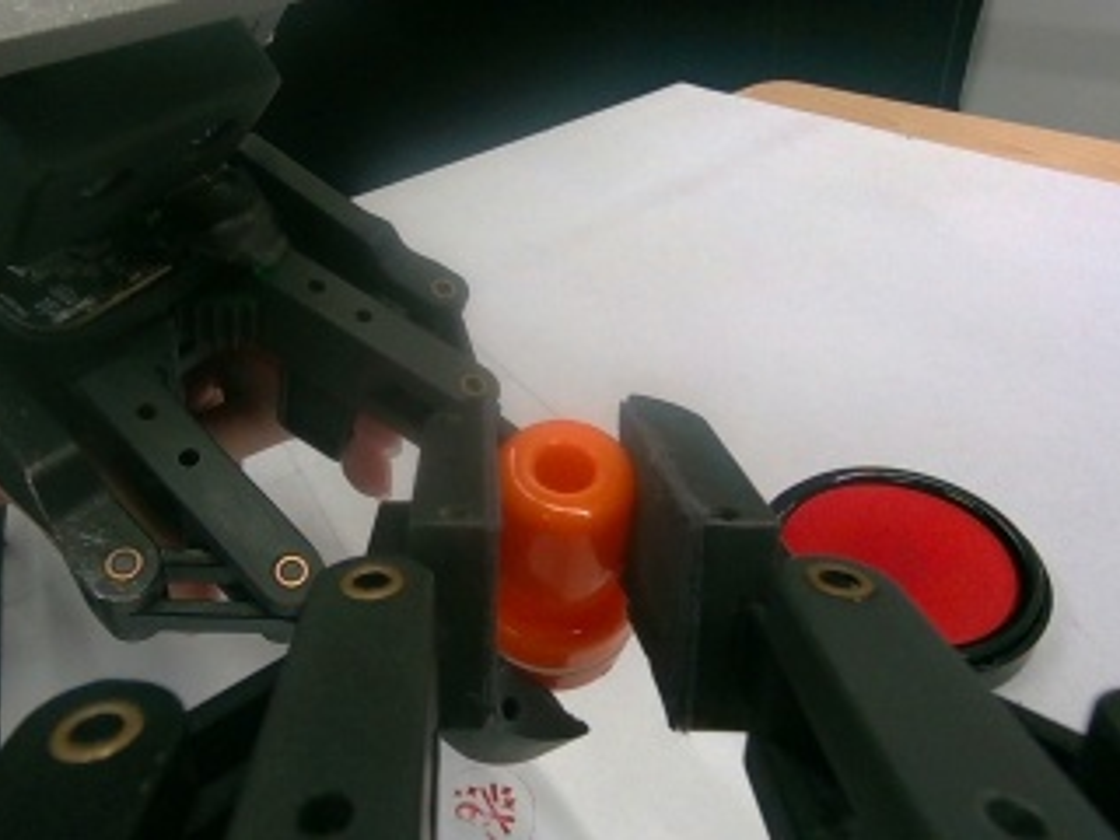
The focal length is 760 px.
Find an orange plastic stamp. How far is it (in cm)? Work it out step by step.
Position in the image: (561, 463)
Edges: (562, 687), (568, 421)
Span in the image = sqrt((568 - 562)^2 + (687 - 421)^2) = 266 px
True span: about 3.3 cm
Distance = focal length * true span / span in the image = 760 * 3.3 / 266 = 9.4 cm
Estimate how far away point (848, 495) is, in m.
0.216
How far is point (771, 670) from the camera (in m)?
0.068
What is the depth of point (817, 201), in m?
0.386
